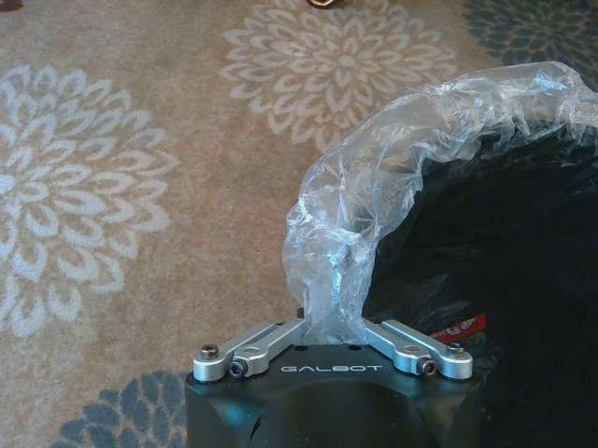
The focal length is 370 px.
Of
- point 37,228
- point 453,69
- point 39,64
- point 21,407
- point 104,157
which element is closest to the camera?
point 21,407

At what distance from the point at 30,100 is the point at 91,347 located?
1.339 ft

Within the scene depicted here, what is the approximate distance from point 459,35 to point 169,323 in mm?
777

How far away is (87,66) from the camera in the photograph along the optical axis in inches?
24.00

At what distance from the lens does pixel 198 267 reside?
0.480 meters

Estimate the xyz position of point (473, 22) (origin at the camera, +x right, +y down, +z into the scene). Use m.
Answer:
(0.371, -0.443, 0.781)

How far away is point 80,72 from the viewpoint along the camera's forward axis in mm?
603

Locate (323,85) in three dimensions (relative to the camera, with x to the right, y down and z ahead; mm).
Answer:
(41, -255, 650)

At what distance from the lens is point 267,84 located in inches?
25.07

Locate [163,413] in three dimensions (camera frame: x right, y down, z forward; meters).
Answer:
(-0.151, 0.203, 0.403)

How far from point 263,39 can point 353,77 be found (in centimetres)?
18.6

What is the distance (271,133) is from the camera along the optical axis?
59.1 centimetres

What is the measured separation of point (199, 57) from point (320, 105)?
0.233 metres

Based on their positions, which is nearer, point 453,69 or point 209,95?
point 209,95

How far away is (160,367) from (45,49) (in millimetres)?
569

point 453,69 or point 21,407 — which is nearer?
point 21,407

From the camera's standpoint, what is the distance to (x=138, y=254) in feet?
1.571

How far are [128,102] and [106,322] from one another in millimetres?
352

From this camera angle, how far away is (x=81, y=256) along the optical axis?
469 mm

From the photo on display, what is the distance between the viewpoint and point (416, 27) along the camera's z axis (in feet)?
2.469

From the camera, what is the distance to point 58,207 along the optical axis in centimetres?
49.5

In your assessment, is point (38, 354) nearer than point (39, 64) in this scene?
Yes

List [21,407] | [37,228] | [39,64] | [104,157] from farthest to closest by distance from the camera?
1. [39,64]
2. [104,157]
3. [37,228]
4. [21,407]
